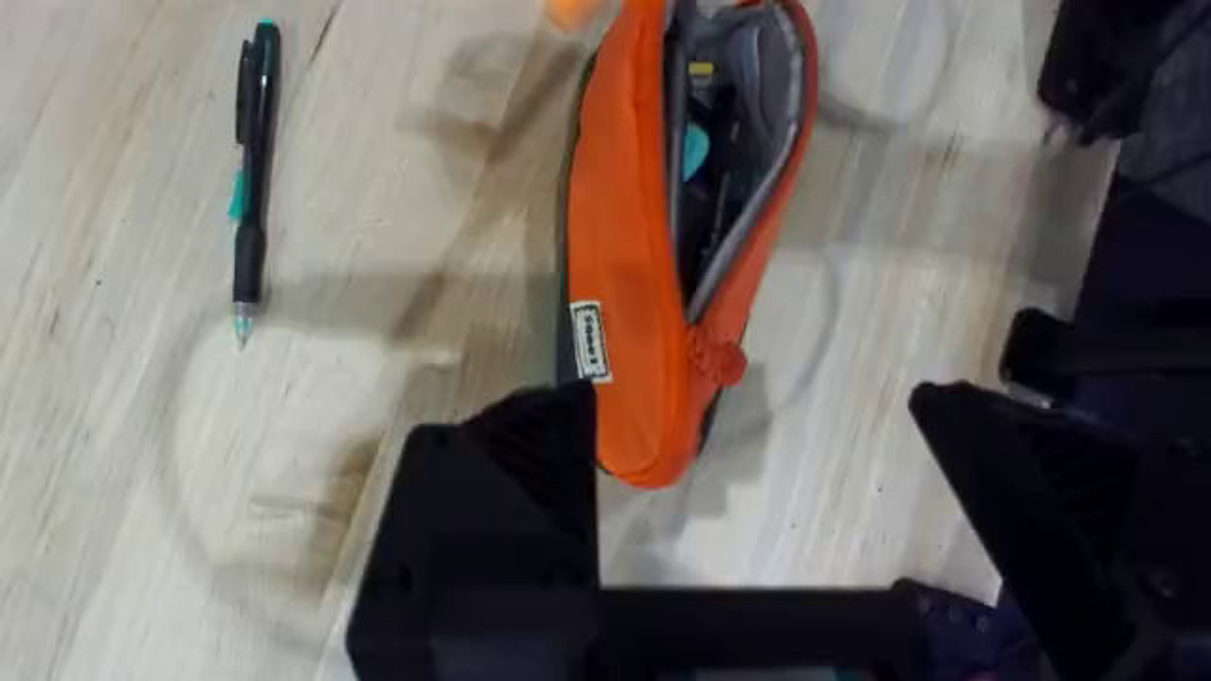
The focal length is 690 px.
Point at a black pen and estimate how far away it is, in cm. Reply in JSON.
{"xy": [262, 50], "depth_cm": 31.1}
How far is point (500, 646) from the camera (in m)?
0.096
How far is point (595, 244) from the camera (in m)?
0.294
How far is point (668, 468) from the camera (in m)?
0.292
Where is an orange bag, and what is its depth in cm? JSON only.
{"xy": [701, 78], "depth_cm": 35.2}
